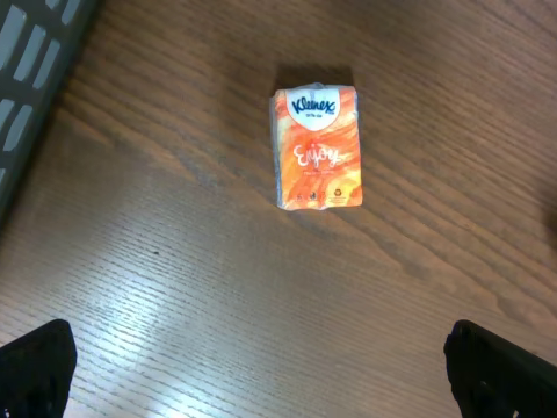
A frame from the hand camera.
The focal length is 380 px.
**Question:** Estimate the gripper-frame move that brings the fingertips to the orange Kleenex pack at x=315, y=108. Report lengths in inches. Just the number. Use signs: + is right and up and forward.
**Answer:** [1.4, 1.1, 6.4]

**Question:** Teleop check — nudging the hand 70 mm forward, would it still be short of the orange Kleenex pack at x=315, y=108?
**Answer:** Yes

